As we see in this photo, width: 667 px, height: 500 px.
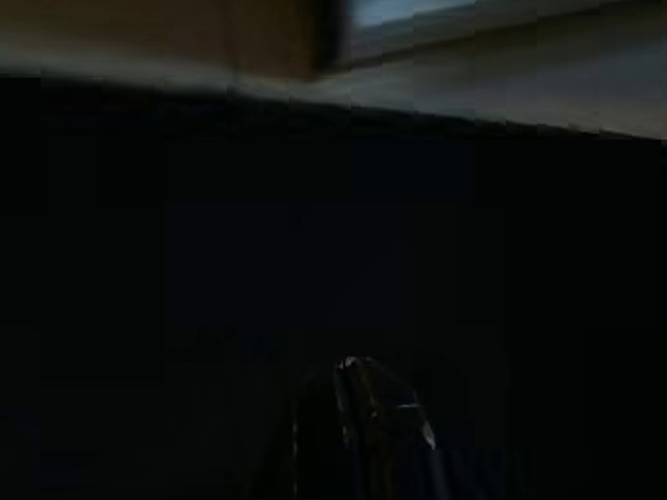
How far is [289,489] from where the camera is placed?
0.08 m

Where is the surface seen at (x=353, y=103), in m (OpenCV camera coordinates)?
(0.016, -0.115, 0.625)

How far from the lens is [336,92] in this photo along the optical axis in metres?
0.63

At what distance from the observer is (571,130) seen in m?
0.61

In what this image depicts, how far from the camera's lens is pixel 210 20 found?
66.8 centimetres

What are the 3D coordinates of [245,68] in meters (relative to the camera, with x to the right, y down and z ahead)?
(-0.073, -0.149, 0.646)

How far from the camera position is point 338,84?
62.9 centimetres

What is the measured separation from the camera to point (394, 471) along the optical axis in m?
0.08

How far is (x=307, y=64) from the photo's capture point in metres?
0.64

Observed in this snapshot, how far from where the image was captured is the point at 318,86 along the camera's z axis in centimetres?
63.1

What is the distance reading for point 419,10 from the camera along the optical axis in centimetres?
55.4
